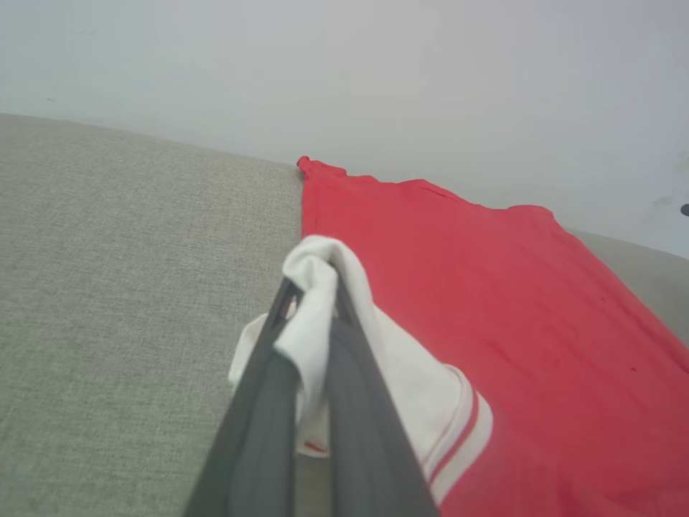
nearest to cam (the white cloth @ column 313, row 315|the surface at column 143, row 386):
white cloth @ column 313, row 315
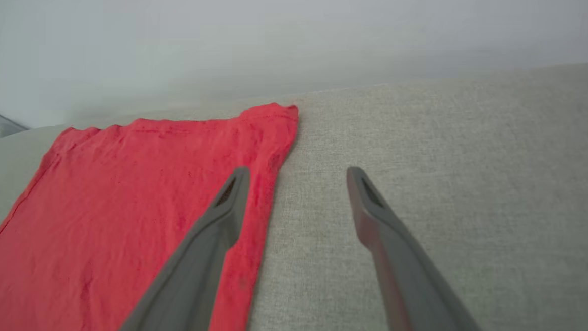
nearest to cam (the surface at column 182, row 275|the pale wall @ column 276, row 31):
surface at column 182, row 275
